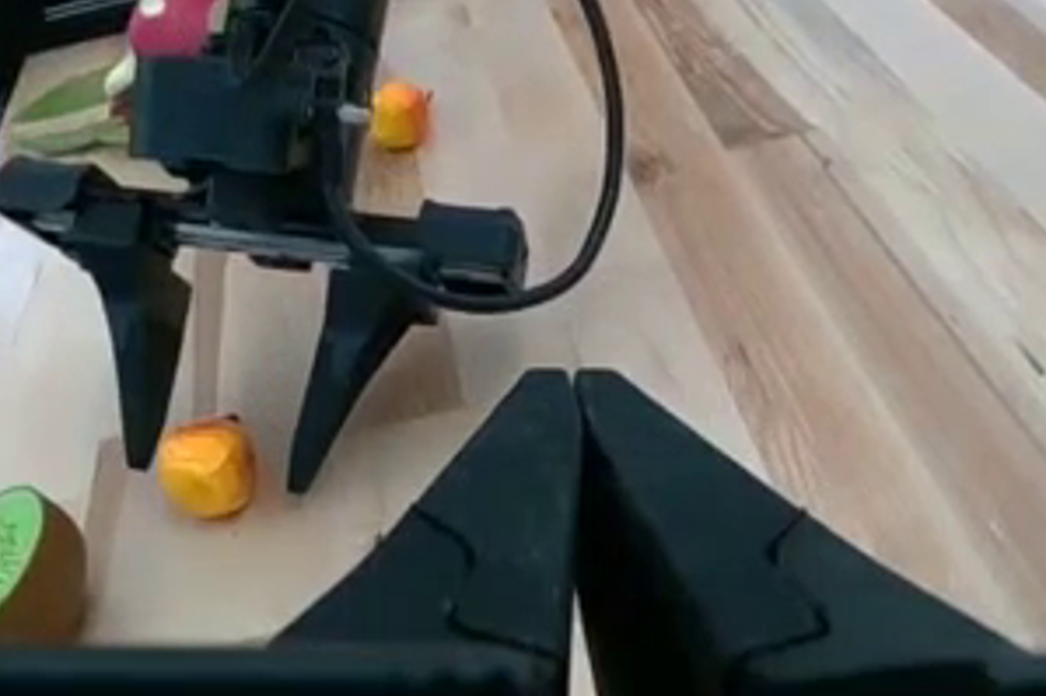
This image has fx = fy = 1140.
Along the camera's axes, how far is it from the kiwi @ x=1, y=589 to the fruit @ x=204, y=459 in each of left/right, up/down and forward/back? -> Right 49 millimetres, up 29 millimetres and forward 41 millimetres.
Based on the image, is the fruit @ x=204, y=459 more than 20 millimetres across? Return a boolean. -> True
